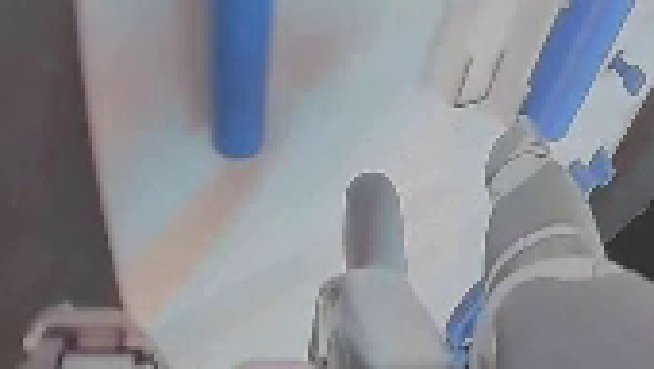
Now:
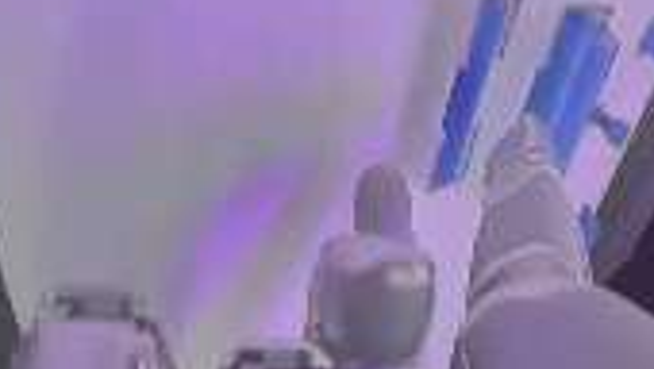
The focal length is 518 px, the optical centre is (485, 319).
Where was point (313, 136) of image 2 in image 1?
[353, 42]
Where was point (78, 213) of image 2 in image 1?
[147, 81]
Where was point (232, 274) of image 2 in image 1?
[270, 157]
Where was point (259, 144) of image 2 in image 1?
[306, 42]
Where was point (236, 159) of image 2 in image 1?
[285, 53]
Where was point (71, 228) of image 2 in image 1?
[139, 94]
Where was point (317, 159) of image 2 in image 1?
[354, 63]
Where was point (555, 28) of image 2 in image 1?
out of view
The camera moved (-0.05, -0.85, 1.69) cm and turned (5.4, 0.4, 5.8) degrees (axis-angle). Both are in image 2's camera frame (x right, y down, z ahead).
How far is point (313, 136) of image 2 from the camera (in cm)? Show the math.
Same point in image 1: (353, 42)
Lens distortion: too large to triangulate
Estimated depth ~ 12.2 cm
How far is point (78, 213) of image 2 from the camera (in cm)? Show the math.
Same point in image 1: (147, 81)
Lens distortion: too large to triangulate
Estimated depth ~ 7.8 cm
